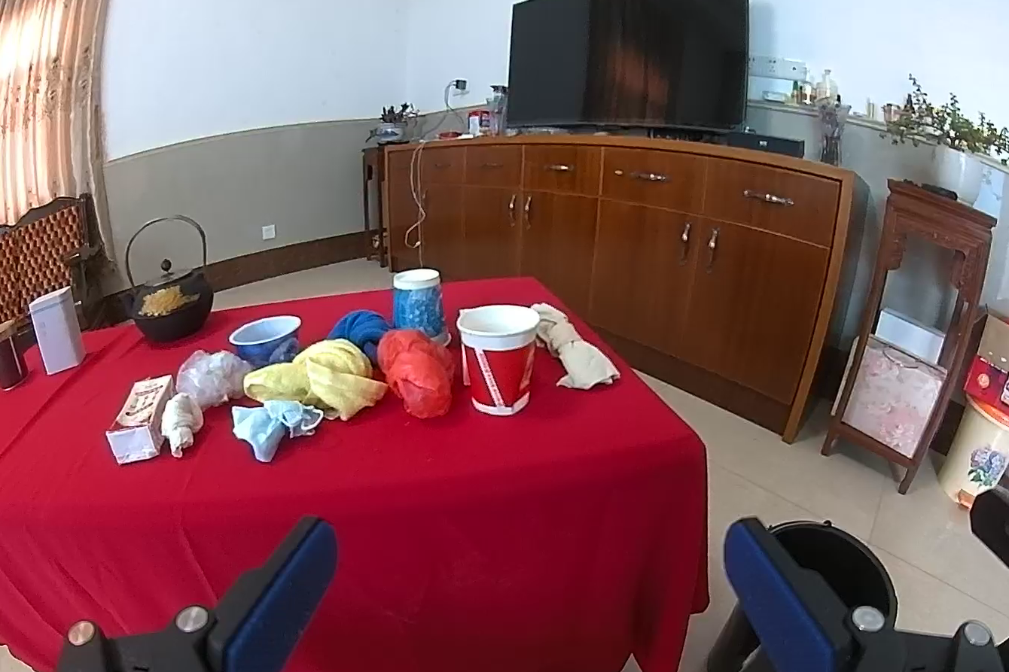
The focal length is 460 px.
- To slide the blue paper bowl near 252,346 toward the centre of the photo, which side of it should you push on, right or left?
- left
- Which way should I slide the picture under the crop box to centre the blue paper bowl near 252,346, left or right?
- right
